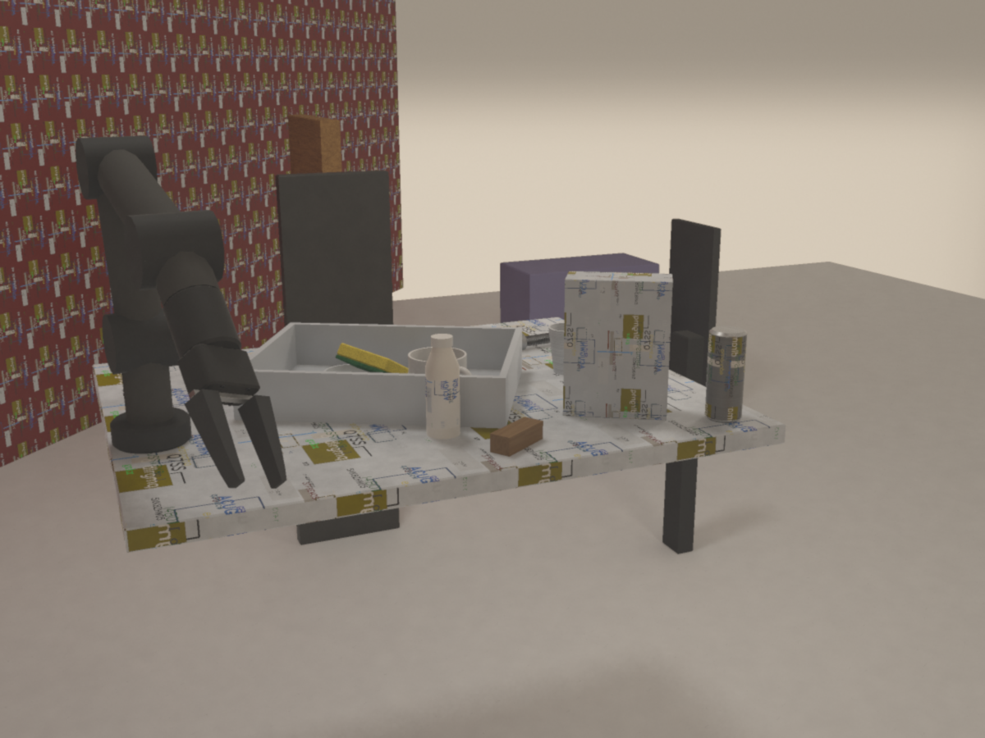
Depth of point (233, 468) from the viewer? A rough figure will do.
1.0 m
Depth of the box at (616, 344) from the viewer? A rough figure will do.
1.5 m
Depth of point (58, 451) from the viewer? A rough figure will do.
3.8 m
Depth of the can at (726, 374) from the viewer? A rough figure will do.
1.5 m
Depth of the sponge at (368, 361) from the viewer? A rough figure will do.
1.6 m
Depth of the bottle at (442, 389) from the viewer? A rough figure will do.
1.4 m
